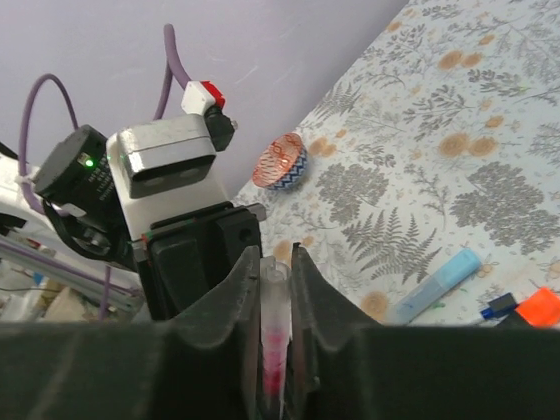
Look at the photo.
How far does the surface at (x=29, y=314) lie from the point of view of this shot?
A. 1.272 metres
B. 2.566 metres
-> A
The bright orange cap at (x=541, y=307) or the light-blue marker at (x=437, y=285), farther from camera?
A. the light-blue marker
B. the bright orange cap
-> A
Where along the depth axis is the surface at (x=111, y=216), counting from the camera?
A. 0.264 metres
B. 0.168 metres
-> A
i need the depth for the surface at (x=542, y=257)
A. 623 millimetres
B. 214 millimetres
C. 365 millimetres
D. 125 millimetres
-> C
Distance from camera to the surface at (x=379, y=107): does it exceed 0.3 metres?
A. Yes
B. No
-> A
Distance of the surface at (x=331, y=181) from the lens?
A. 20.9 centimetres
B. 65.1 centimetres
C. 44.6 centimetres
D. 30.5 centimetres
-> B
